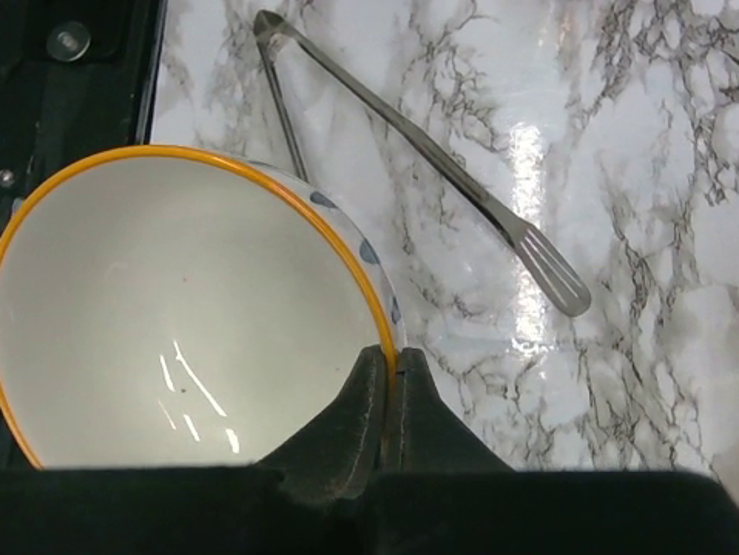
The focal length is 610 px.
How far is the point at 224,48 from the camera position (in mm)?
414

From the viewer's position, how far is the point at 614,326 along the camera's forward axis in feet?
1.09

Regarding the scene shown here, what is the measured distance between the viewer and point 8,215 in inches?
16.04

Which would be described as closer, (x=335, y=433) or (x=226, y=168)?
(x=335, y=433)

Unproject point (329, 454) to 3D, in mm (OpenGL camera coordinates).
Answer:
(-5, -24, -84)

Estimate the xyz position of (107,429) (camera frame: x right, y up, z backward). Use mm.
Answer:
(-75, -44, -180)

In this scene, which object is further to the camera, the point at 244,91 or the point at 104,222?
the point at 244,91

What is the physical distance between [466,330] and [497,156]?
0.11 meters

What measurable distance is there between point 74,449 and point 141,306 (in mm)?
43

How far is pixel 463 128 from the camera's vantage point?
374 mm

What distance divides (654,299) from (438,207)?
13.7 cm

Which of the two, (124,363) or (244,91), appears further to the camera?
(244,91)

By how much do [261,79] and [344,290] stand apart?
276mm

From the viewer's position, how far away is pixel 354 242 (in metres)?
0.14

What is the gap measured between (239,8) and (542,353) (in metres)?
0.30

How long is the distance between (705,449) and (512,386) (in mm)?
109

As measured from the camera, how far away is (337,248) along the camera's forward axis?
13.6cm

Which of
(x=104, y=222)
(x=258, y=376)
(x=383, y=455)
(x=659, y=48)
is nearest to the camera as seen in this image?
(x=383, y=455)

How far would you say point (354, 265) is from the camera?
0.14 meters

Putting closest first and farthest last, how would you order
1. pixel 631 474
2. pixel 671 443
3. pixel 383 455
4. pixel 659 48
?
1. pixel 631 474
2. pixel 383 455
3. pixel 671 443
4. pixel 659 48

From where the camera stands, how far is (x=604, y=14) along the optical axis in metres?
0.38

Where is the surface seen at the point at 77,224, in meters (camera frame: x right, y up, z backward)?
(-0.076, 0.014, -0.164)

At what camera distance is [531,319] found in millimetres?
342
